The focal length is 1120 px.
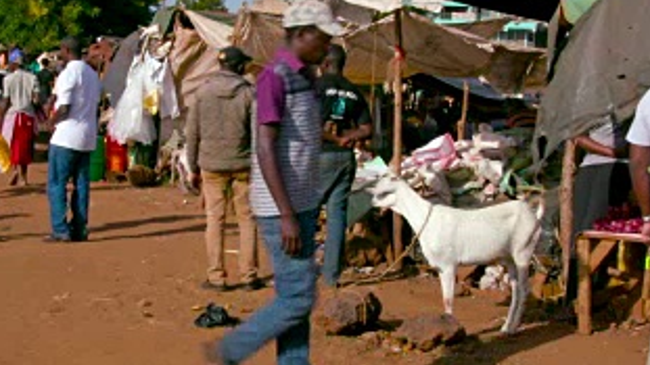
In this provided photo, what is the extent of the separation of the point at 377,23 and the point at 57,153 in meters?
3.36

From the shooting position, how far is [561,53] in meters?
7.64

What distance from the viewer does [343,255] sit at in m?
9.95

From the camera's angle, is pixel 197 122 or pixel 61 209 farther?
pixel 61 209

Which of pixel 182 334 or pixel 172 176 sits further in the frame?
pixel 172 176

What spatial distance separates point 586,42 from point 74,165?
5630 mm

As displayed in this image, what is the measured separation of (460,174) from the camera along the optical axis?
10400 mm

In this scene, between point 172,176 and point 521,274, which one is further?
point 172,176

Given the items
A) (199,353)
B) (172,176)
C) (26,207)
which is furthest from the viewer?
(172,176)

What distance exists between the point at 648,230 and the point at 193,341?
3042 millimetres

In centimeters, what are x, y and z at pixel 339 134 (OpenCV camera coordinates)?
(11, -37, 869)

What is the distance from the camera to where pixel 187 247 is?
11.3 m

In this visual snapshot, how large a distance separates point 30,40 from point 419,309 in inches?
1236

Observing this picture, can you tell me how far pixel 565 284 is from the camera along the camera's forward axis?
829cm

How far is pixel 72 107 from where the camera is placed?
10822mm

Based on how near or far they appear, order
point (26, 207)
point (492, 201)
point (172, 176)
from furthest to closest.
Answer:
point (172, 176) → point (26, 207) → point (492, 201)

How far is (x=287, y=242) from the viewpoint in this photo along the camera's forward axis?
18.1ft

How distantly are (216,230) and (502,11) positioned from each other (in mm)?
5644

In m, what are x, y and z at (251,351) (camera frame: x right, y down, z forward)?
(-0.37, 0.86, 5.66)

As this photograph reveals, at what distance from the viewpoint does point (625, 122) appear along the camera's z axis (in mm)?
7139

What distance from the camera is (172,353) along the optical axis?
7.08 m

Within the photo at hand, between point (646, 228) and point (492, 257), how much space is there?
110 cm

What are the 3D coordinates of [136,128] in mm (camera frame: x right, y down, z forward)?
(-2699, -780, 15927)
